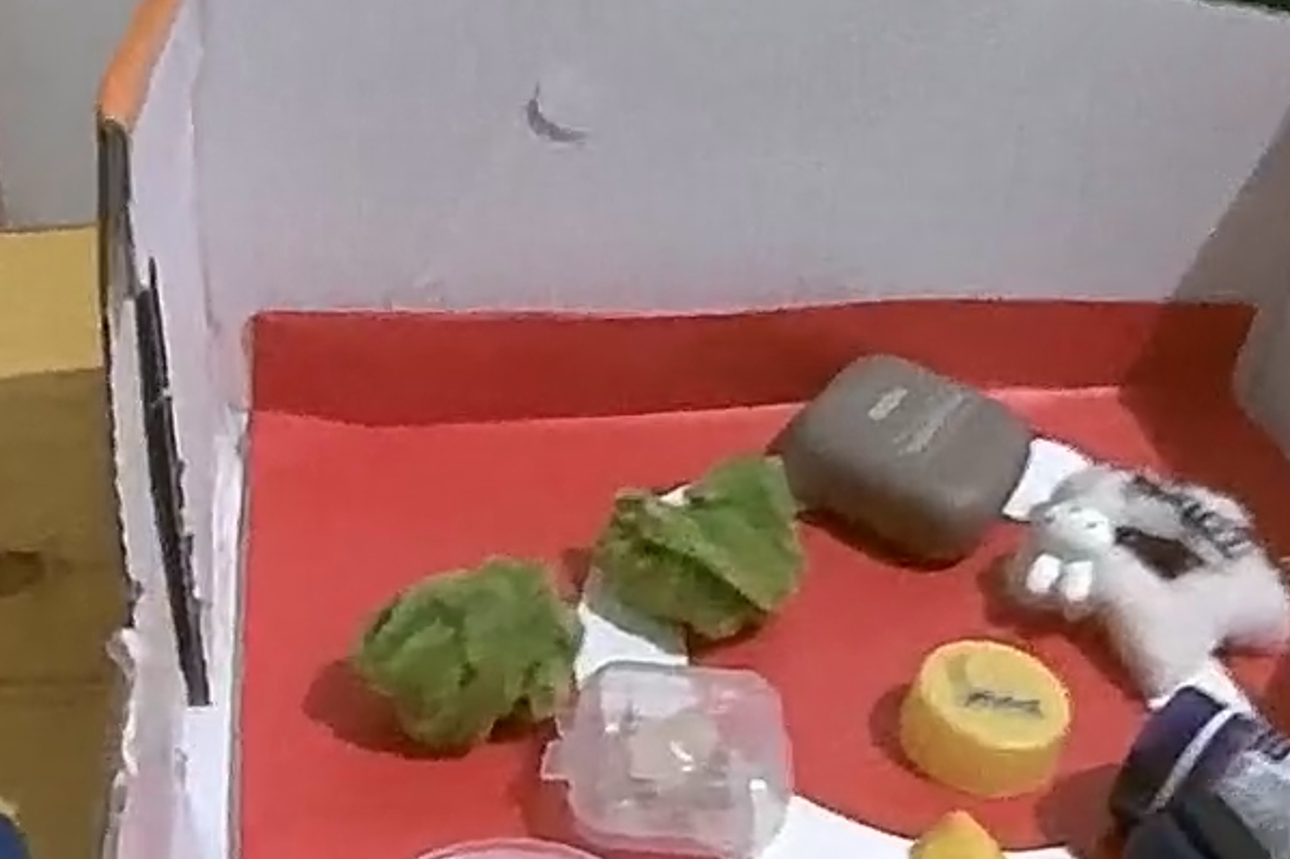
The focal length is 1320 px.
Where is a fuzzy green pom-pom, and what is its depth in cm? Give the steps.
Position in the image: (468, 651)
Edge pixels: (378, 691), (573, 616)
Size in the image = √((573 - 378)² + (691 - 616)²) = 209 px
Physical size ≈ 3.2 cm
Distance from the camera = focal length · physical size / size in the image = 1320 · 3.2 / 209 = 20.2 cm
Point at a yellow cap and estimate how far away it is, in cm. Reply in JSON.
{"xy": [983, 728], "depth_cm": 19.2}
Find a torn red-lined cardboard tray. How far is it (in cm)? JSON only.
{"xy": [457, 136], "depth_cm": 24.2}
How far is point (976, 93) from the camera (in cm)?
25.7
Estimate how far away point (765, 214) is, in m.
0.262
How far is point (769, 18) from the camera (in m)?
0.243
